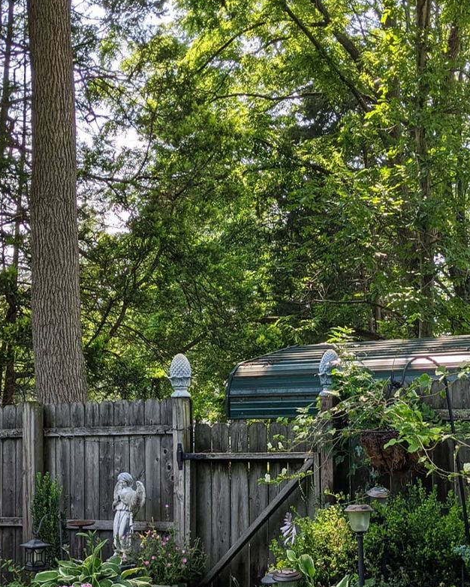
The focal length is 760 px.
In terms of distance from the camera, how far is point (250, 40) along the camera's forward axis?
45.7 ft

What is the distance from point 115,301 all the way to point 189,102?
3.30m

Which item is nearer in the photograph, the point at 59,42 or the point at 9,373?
the point at 59,42

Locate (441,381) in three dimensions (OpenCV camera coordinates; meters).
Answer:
(1.28, 0.54, 4.63)

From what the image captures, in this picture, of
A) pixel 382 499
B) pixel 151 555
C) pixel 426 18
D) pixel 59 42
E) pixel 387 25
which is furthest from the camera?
pixel 387 25

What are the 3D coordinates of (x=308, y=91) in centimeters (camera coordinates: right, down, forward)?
(133, -365, 1388)

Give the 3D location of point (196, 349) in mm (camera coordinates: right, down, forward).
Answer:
(-646, 954, 12883)

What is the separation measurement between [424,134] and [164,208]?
3998mm

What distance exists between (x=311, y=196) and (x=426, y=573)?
7.36 meters

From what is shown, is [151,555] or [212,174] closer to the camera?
[151,555]

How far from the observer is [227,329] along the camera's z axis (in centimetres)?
1235

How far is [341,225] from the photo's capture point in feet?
35.8

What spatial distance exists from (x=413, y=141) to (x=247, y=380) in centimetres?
526

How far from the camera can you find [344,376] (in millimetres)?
4697

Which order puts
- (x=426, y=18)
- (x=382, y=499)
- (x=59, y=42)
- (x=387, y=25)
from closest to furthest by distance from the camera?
(x=382, y=499) → (x=59, y=42) → (x=426, y=18) → (x=387, y=25)

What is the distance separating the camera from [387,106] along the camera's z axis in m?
10.0

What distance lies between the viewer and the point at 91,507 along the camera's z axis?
633cm

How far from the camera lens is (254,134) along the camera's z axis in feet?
40.9

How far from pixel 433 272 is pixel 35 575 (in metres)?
6.59

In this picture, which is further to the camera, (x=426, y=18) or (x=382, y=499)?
(x=426, y=18)

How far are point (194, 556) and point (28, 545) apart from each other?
1211 millimetres

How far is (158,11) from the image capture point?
470 inches

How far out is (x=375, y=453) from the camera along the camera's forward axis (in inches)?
174
